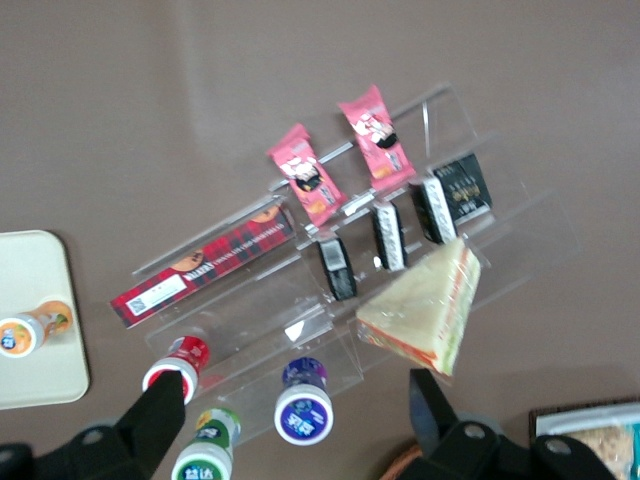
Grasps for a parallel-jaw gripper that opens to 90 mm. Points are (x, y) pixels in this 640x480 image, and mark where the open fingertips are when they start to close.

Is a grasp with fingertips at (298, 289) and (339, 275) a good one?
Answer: No

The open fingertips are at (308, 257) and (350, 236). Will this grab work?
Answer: Yes

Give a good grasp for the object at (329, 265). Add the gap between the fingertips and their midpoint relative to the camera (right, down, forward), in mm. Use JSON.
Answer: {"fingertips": [[315, 269], [356, 256]], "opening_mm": 52, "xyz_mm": [14, 26, 462]}

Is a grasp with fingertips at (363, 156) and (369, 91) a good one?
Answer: No

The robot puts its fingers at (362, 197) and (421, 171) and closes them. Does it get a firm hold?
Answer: No

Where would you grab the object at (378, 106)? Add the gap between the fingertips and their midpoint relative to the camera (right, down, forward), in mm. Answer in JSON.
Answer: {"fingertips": [[350, 152], [396, 128]], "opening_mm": 70, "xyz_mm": [66, -134, 517]}

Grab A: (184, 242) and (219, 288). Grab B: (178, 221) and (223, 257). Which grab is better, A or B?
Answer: A

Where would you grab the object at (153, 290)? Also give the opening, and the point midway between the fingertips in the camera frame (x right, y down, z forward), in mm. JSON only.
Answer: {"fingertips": [[194, 239], [221, 283]], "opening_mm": 66, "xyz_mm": [-147, 27, 490]}

